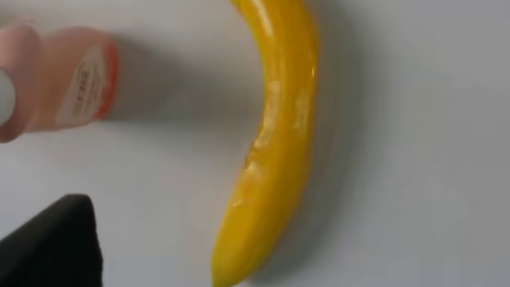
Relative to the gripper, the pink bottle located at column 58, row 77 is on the left.
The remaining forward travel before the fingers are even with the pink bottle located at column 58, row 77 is 14.5 cm.
